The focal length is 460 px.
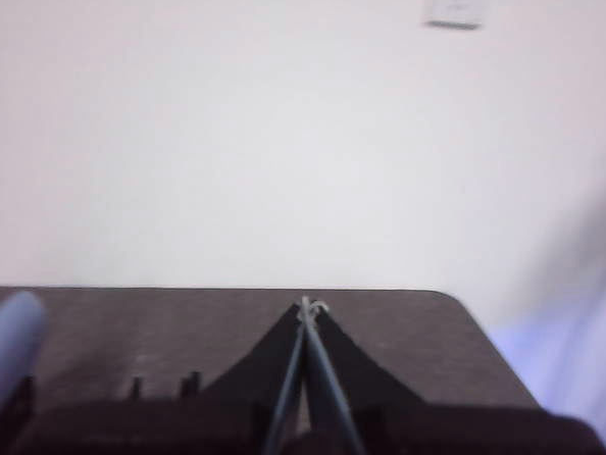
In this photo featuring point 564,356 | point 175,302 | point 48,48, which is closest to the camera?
point 48,48

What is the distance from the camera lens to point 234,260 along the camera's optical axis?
80.4 cm

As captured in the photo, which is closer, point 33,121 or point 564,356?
point 33,121

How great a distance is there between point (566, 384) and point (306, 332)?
107.7 cm

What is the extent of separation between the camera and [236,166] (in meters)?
0.74

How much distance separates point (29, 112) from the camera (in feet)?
2.26

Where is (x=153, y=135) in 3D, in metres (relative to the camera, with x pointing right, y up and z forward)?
(-0.230, 0.143, 0.714)

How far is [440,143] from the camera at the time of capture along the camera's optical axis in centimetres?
75.0

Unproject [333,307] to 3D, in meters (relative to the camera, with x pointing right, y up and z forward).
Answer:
(0.053, -0.140, 0.802)

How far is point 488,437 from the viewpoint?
0.05 meters

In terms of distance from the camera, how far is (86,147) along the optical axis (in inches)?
28.11

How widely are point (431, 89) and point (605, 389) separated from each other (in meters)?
0.78

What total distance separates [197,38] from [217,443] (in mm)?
696

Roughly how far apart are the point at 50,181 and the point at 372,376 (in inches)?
30.26

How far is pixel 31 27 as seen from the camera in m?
0.65

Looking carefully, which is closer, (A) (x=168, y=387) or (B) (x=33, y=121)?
(A) (x=168, y=387)

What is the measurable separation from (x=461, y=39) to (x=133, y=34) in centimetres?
48.2

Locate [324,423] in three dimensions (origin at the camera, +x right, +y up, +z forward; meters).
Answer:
(0.005, -0.041, 0.097)

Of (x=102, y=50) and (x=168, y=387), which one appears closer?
(x=168, y=387)

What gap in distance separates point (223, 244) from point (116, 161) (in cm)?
21.4

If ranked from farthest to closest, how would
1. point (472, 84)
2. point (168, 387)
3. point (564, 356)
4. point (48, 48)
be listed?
1. point (564, 356)
2. point (472, 84)
3. point (48, 48)
4. point (168, 387)

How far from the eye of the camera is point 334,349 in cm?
10.0

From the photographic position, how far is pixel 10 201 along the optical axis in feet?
2.43
